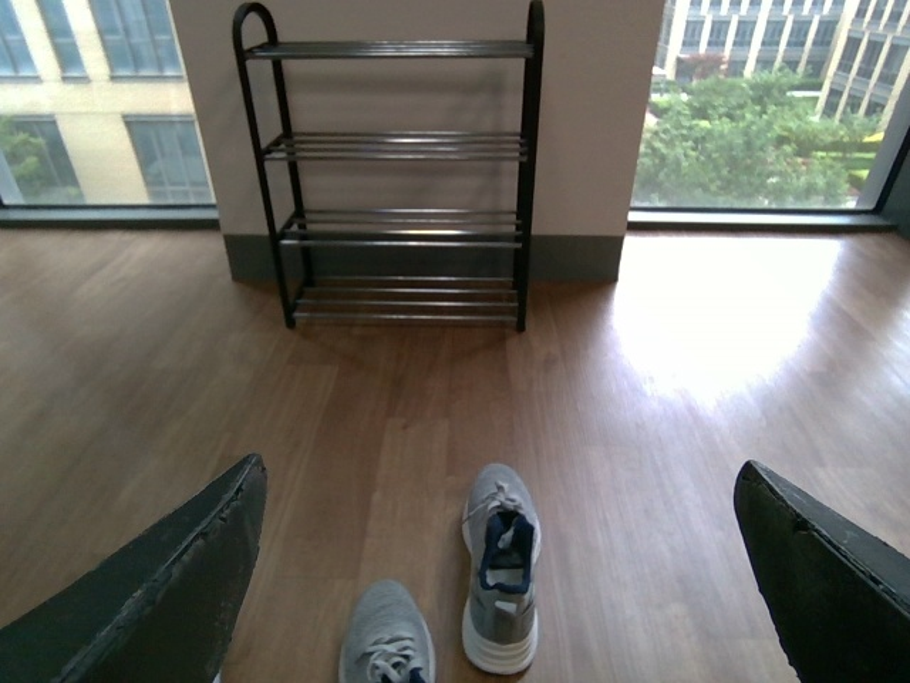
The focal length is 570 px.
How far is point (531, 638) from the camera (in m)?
0.577
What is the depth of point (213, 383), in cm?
97.4
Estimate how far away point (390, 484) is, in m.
0.784
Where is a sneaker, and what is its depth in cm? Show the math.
Location: (387, 648)
Opposite edges: (347, 631), (428, 631)
Span in the image = 428 - 347 = 81 px
Physical span ≈ 8.3 cm
Depth = focal length × physical span / span in the image = 570 × 8.3 / 81 = 58.4 cm
